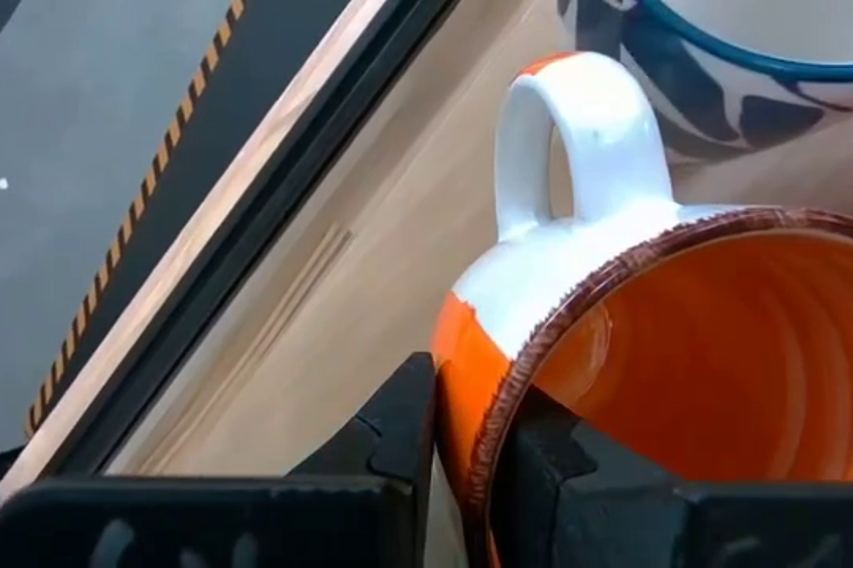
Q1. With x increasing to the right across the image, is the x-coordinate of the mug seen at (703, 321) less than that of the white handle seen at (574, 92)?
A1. No

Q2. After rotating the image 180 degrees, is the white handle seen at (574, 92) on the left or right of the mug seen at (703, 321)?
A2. Right

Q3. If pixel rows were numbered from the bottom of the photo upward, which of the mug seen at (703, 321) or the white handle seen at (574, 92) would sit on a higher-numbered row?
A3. The white handle

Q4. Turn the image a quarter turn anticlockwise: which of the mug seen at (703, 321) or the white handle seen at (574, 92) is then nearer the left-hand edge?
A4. The white handle

